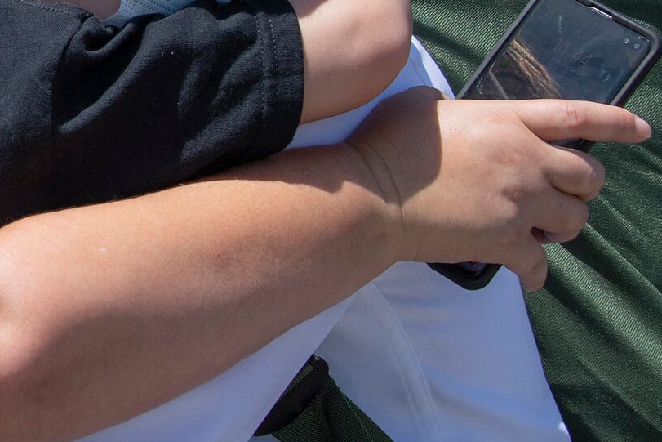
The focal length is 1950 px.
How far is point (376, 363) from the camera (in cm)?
105.8
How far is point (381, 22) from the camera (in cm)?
99.4
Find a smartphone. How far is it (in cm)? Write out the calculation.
Location: (559, 69)
Edge pixels: (433, 266), (603, 5)
Apparent size = sqrt((603 - 433)^2 + (266 - 5)^2) = 311 px
Real size: about 17.0 cm
Distance = focal length * real size / apparent size = 1950 * 17.0 / 311 = 106.6 cm
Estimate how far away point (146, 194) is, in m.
0.96
